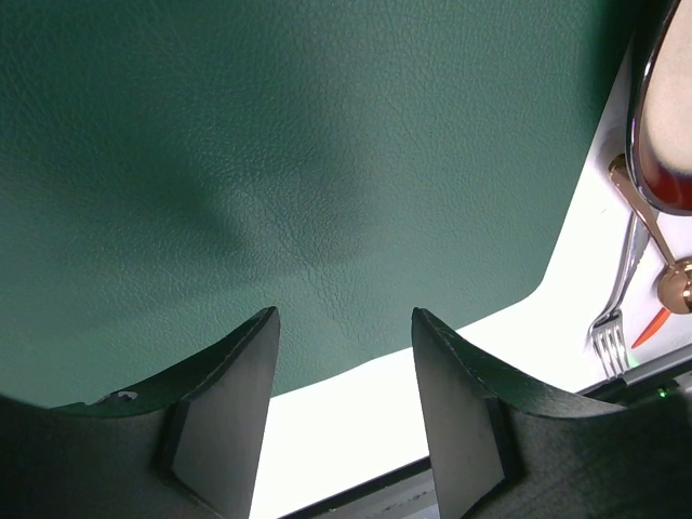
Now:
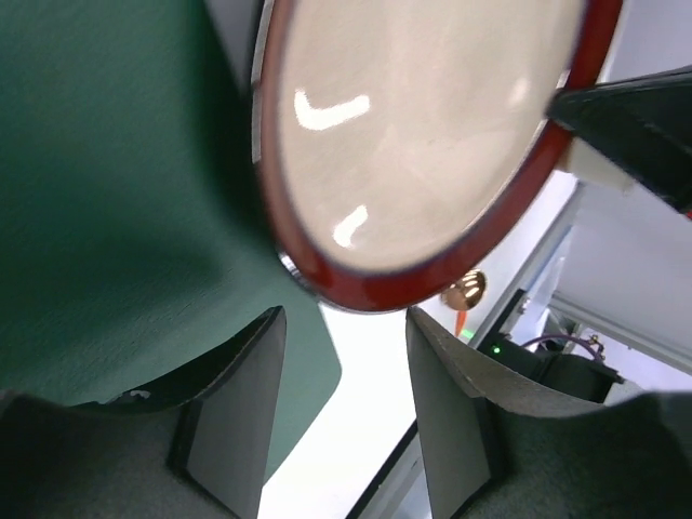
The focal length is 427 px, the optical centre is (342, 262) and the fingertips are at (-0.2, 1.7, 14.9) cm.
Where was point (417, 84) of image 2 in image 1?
out of view
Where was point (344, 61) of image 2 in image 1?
out of view
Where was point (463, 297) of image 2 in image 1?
[681, 293]
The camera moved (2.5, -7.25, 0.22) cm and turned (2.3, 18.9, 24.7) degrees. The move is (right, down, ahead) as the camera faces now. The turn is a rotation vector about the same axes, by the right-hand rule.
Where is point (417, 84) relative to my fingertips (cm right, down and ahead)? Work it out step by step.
In image 1: out of view, so can't triangulate
Estimated depth ≈ 16.6 cm
Right of the camera = (x − centre x) × depth ÷ focal length = (417 − 342) × 16.6 ÷ 427 = 2.9 cm
Down from the camera = (y − centre y) × depth ÷ focal length = (84 − 262) × 16.6 ÷ 427 = -6.9 cm
From the fingertips = (right, down, depth) − fingertips = (2.9, -6.9, 16.6) − (-0.2, 1.7, 14.9) = (3.1, -8.6, 1.7) cm
Between the fingers? no
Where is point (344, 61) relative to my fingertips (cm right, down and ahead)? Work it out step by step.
In image 1: out of view, so can't triangulate
Estimated depth ≈ 13.6 cm
Right of the camera = (x − centre x) × depth ÷ focal length = (344 − 342) × 13.6 ÷ 427 = 0.1 cm
Down from the camera = (y − centre y) × depth ÷ focal length = (61 − 262) × 13.6 ÷ 427 = -6.4 cm
From the fingertips = (right, down, depth) − fingertips = (0.1, -6.4, 13.6) − (-0.2, 1.7, 14.9) = (0.3, -8.1, -1.3) cm
Between the fingers? no
